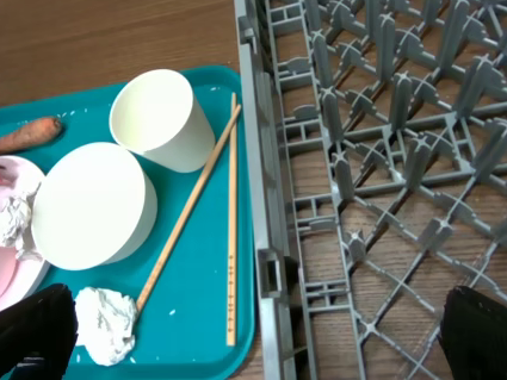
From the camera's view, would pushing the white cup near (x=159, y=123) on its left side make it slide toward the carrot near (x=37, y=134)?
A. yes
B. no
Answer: B
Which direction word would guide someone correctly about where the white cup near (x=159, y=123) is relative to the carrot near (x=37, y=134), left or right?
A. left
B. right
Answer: B
